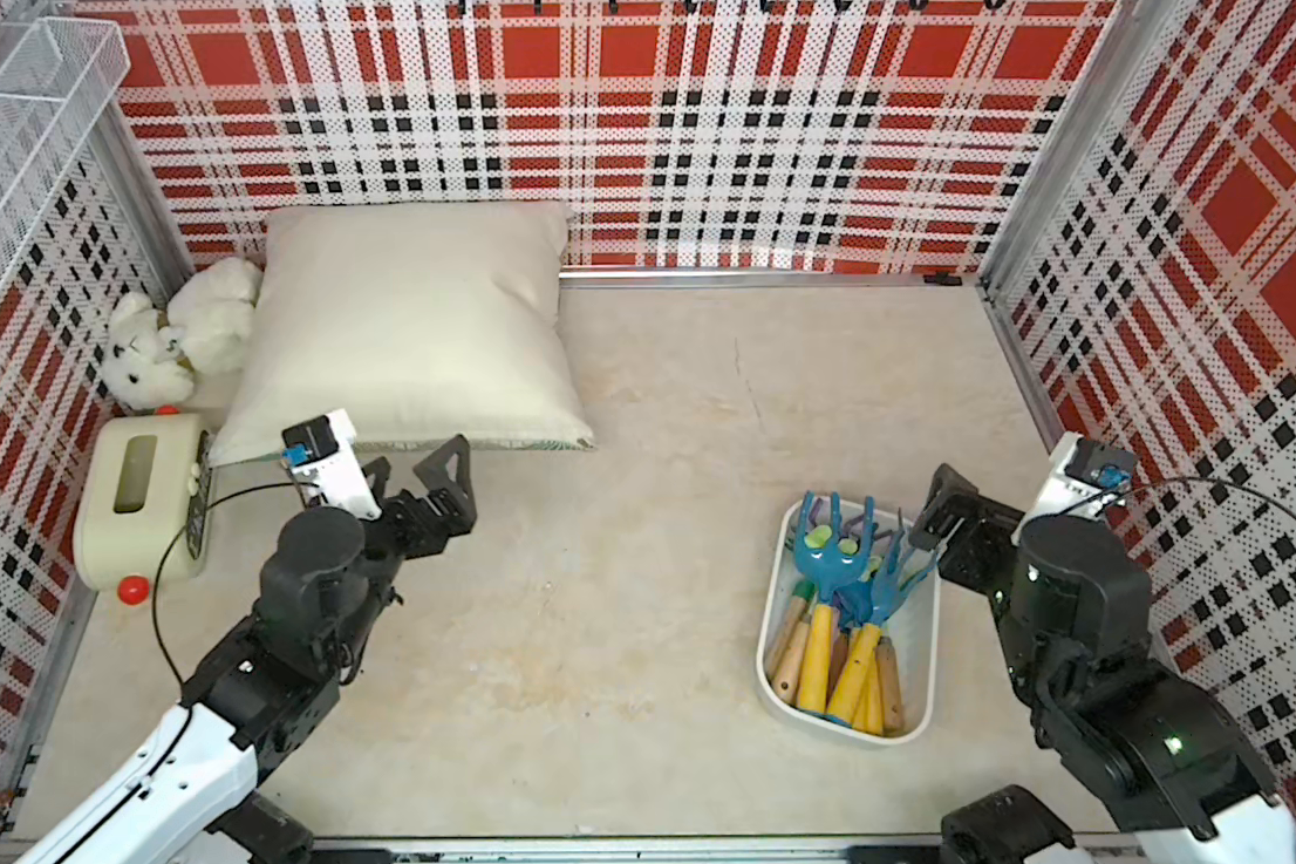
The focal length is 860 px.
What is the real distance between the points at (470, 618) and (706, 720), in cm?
26.2
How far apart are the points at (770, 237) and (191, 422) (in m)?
0.824
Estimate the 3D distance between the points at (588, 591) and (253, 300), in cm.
54.2
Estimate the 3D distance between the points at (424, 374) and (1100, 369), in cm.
82.0
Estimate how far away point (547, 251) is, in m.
1.141
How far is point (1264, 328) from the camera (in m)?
0.810
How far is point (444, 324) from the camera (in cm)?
102.8
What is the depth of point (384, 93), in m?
1.059
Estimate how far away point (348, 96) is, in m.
1.063
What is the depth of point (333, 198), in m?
1.195
